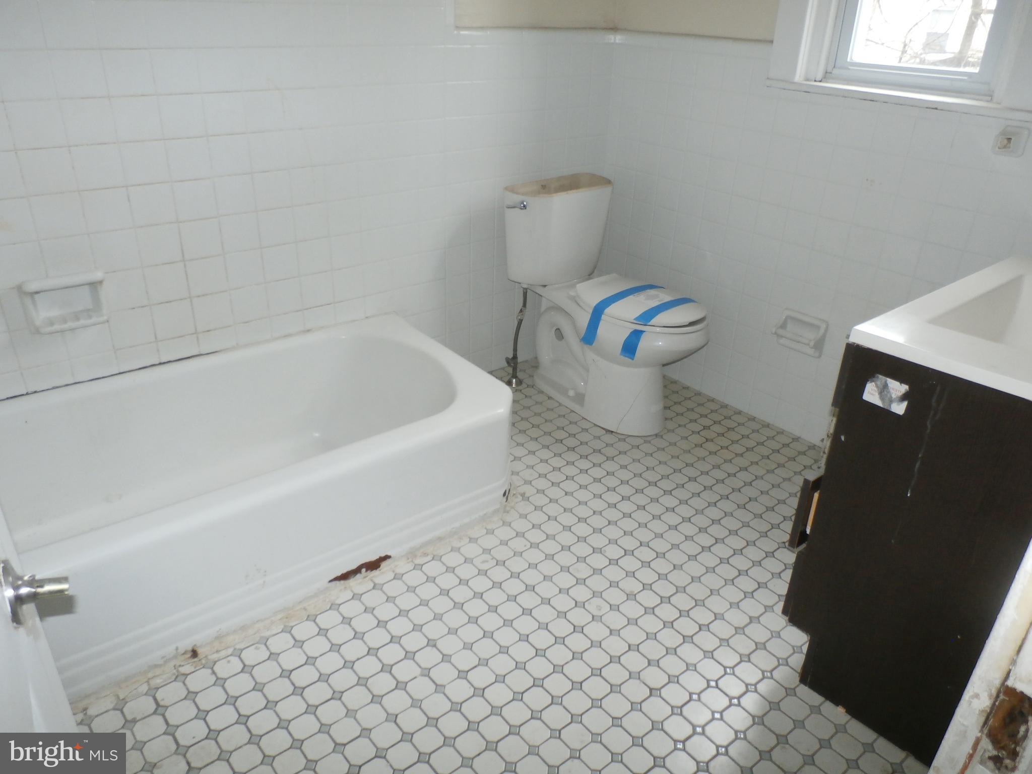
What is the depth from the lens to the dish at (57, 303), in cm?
190.6
